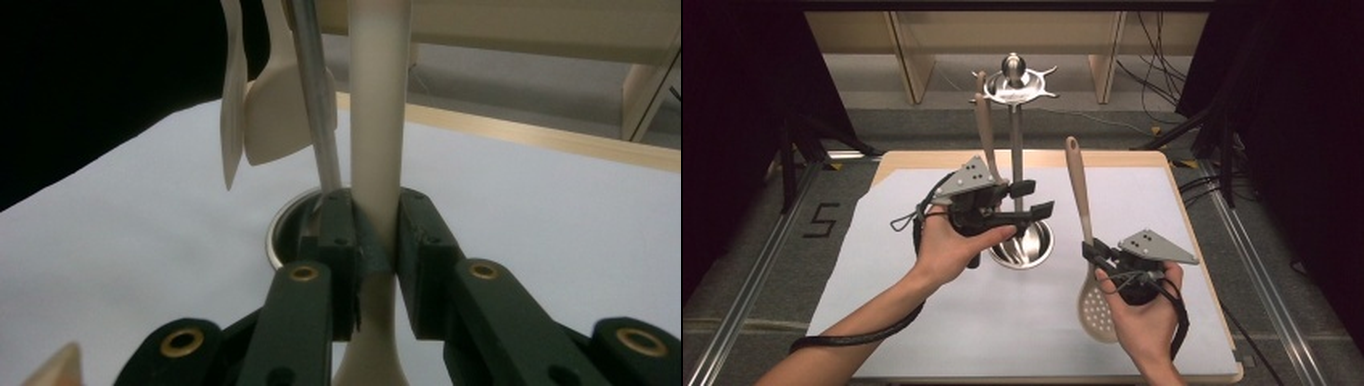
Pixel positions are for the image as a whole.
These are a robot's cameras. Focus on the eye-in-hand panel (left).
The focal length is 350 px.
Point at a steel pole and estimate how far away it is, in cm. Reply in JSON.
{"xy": [317, 104], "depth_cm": 25.4}
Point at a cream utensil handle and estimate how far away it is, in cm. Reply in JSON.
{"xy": [378, 104], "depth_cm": 7.8}
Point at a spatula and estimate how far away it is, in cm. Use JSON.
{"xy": [276, 110], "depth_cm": 28.4}
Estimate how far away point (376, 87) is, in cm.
7.7
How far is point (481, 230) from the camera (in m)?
0.340
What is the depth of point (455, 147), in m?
0.449
